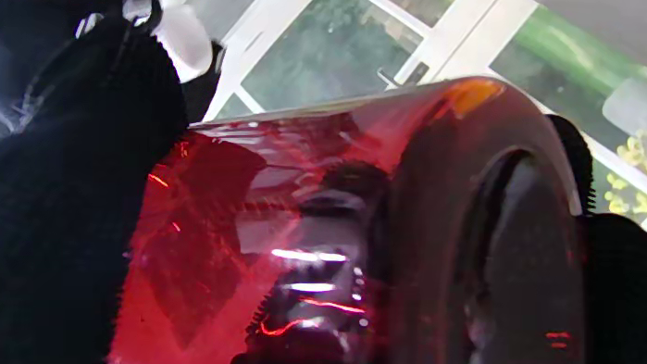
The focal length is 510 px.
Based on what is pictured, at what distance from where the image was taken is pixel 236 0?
2.655ft

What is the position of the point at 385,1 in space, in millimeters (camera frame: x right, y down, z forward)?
(78, -227, 637)

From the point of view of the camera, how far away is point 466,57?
55.7 cm

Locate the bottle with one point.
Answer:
(340, 271)

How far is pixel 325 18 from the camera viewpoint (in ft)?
2.263

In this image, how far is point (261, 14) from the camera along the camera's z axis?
30.29 inches

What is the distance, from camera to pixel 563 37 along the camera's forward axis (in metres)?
0.506

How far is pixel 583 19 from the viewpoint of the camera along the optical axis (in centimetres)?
47.3

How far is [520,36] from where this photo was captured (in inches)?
20.84

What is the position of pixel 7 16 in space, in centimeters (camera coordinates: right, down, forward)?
(-14.3, -7.5, 22.5)

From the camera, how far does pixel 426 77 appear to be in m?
0.581
